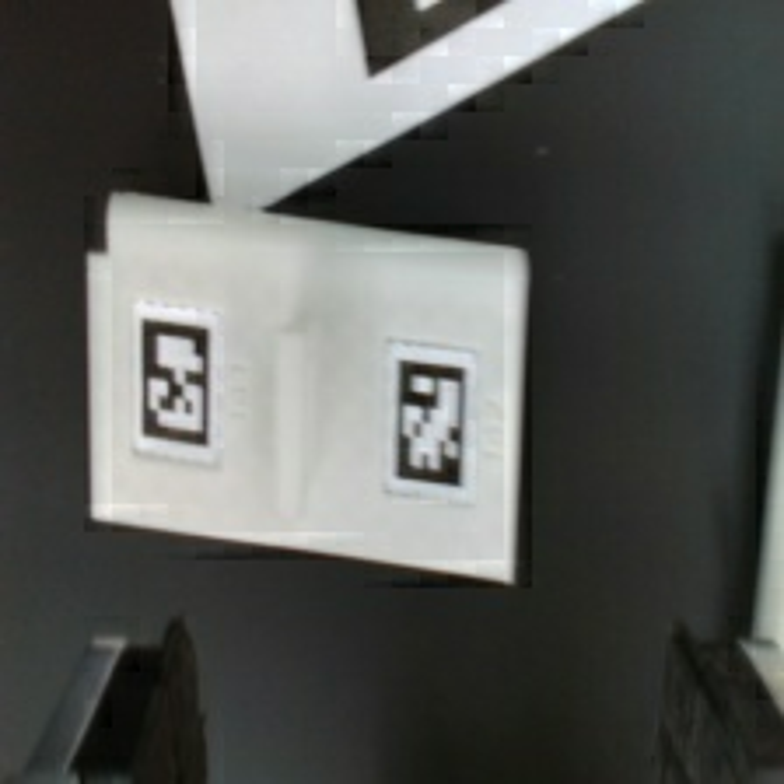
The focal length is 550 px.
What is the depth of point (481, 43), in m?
0.16
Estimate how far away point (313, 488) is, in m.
0.16
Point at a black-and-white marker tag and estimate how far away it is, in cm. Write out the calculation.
Location: (176, 348)
Edge pixels: (138, 381), (218, 381)
Size in the image = 218 - 138 = 80 px
True size ≈ 2.3 cm
Depth = focal length · true size / size in the image = 550 · 2.3 / 80 = 15.8 cm
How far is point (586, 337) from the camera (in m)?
0.17
